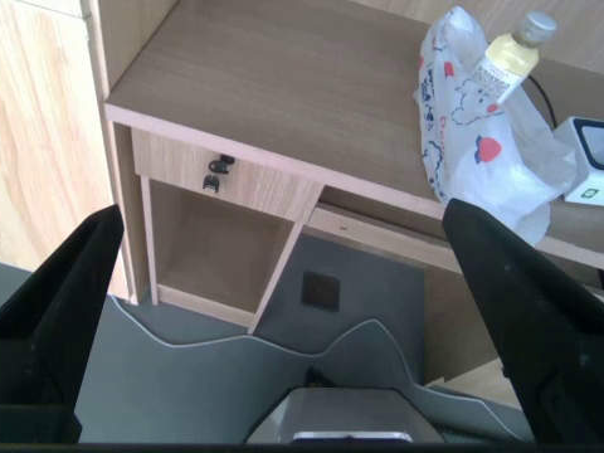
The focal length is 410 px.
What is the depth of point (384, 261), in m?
1.339
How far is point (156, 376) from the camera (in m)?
1.041
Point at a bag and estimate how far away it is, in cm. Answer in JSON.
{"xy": [462, 126], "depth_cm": 46.9}
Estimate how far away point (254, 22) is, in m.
0.707
